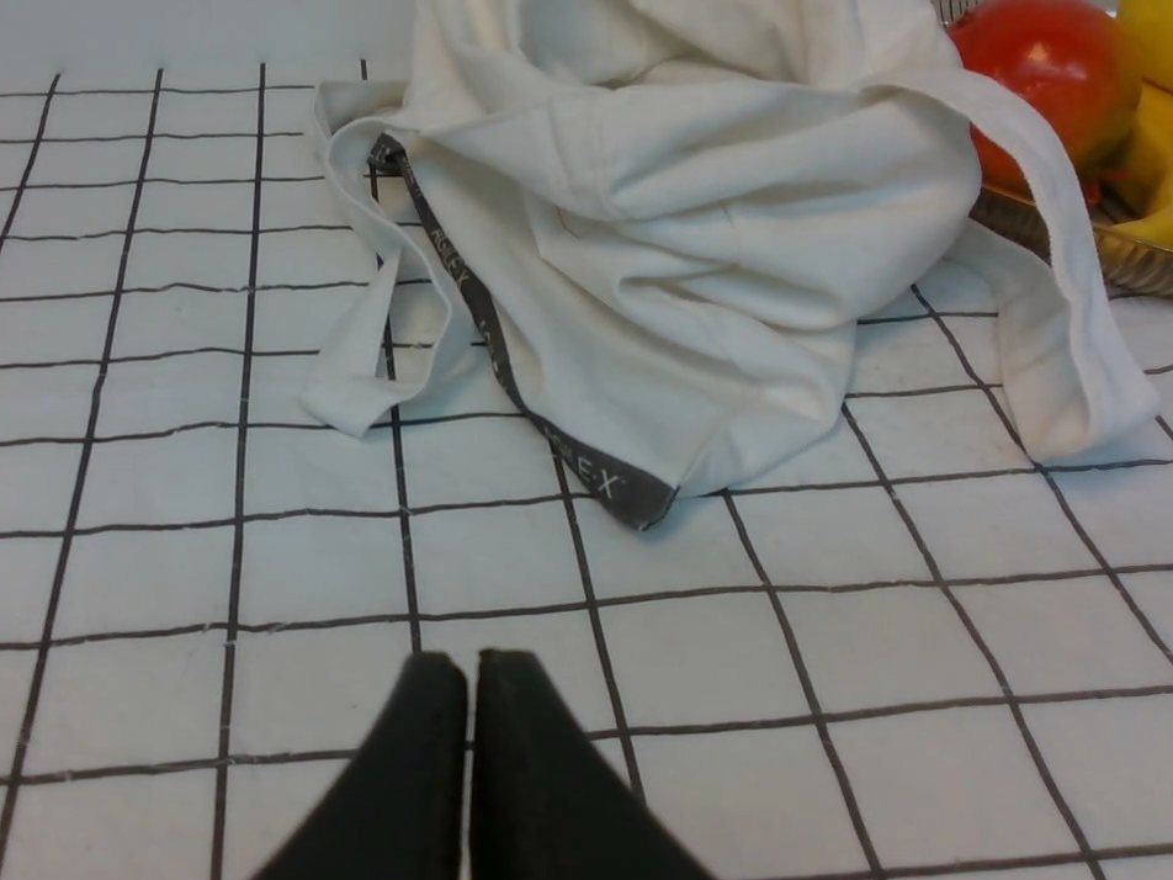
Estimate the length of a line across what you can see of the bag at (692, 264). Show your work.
Physical span ≈ 21.5 cm
Edges: (380, 264), (1099, 264)
Span in the image = 1099 - 380 = 719 px
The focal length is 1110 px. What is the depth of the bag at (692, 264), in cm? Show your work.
Distance from the camera = focal length · physical span / span in the image = 1110 · 21.5 / 719 = 33.2 cm
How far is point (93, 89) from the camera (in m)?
0.506
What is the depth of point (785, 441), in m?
0.330
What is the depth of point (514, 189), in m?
0.373
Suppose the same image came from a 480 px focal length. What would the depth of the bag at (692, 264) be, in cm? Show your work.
Distance from the camera = focal length · physical span / span in the image = 480 · 21.5 / 719 = 14.4 cm
